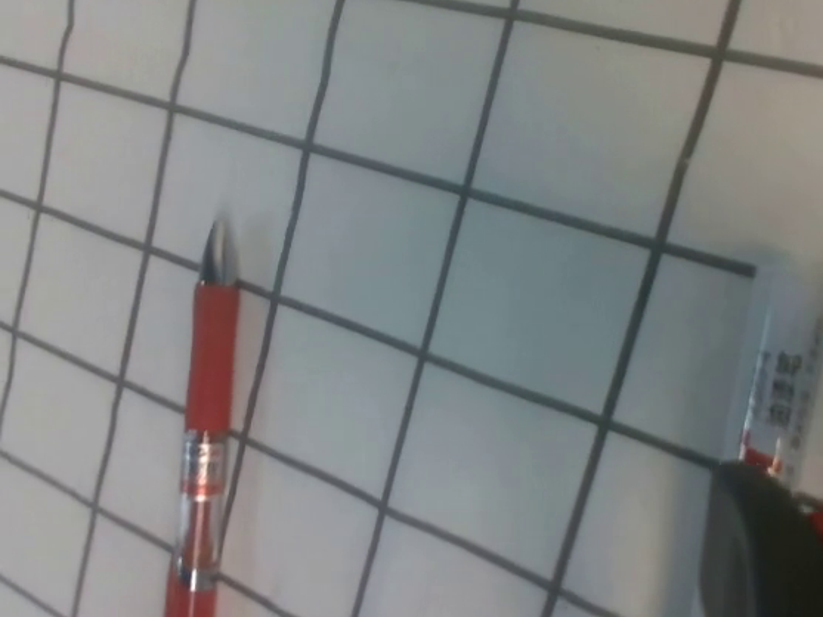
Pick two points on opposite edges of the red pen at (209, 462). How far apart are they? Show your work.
Actual size ≈ 1.2 cm
Endpoints: (183, 460), (227, 464)
Size in pixels = √((227 - 183)² + (464 - 460)²) = 44 px
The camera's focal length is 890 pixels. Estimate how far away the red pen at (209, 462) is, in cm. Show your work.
Distance from the camera = focal length · actual size / size in pixels = 890 · 1.2 / 44 = 24.3 cm
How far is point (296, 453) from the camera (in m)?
0.252
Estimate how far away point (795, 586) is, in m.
0.082
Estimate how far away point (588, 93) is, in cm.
20.9
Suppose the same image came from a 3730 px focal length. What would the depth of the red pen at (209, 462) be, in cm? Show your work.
Distance from the camera = focal length · actual size / size in pixels = 3730 · 1.2 / 44 = 101.7 cm
